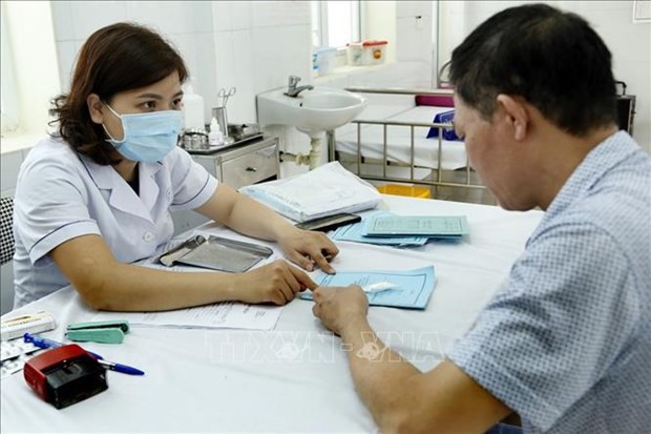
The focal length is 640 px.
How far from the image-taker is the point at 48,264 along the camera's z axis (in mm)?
1312

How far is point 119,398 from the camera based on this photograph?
0.89 meters

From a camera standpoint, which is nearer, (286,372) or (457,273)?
(286,372)

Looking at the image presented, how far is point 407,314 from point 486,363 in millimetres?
397

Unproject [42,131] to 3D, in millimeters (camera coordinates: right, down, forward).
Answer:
(-1076, -323, 2441)

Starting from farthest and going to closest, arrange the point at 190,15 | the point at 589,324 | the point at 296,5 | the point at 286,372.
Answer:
the point at 296,5 → the point at 190,15 → the point at 286,372 → the point at 589,324

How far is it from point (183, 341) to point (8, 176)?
4.58 ft

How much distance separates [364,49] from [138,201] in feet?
10.0

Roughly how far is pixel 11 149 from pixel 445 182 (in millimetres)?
2107

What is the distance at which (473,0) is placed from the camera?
4641mm

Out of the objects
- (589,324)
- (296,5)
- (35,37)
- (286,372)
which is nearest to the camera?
(589,324)

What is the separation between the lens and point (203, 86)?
2754 mm

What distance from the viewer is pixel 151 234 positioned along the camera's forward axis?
4.78ft

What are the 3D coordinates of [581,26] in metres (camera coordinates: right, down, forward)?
(0.31, -0.23, 0.77)

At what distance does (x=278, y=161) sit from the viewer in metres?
2.77

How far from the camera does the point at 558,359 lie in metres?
0.71

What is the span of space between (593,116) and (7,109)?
2.23 meters

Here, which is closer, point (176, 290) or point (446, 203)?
point (176, 290)

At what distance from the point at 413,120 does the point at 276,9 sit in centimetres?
113

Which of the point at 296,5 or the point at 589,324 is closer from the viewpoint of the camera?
the point at 589,324

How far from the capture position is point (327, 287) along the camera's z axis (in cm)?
117

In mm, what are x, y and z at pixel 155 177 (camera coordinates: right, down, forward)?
(-408, -96, 1543)

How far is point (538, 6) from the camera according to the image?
0.79 meters
